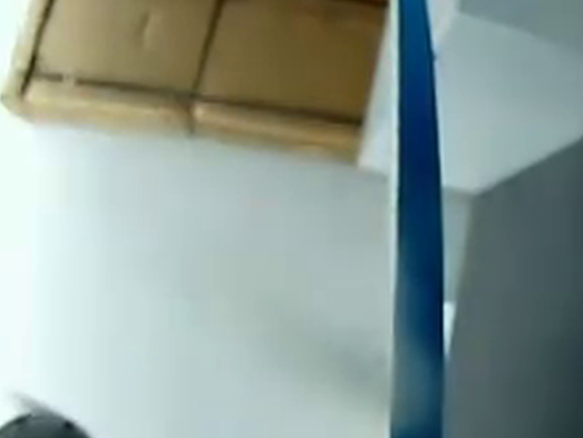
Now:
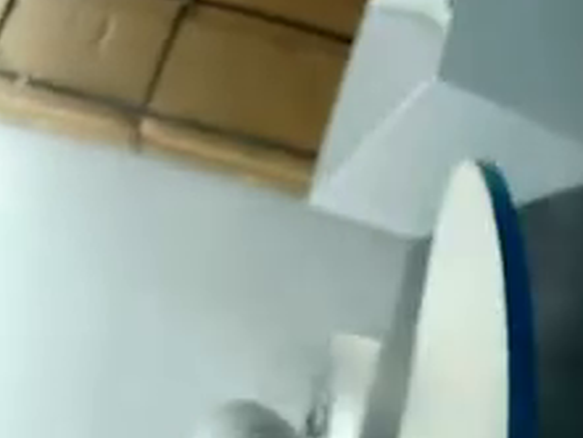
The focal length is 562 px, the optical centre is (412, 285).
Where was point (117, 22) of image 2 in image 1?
[157, 13]
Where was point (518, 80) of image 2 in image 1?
[549, 7]
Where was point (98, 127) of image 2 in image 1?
[151, 117]
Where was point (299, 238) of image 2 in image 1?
[354, 206]
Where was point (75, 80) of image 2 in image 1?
[122, 74]
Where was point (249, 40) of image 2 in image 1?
[292, 16]
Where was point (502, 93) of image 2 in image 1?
[533, 22]
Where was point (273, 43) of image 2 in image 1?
[316, 17]
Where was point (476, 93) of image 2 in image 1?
[504, 24]
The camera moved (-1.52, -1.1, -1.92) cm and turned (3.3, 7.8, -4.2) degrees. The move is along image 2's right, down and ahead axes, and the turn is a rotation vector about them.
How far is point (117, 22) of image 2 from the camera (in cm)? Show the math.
Match in image 1: (157, 13)
Lens distortion: too large to triangulate
Estimated depth ≈ 120.8 cm
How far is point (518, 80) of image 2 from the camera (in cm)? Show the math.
Match in image 1: (549, 7)
Lens distortion: too large to triangulate
Estimated depth ≈ 30.7 cm
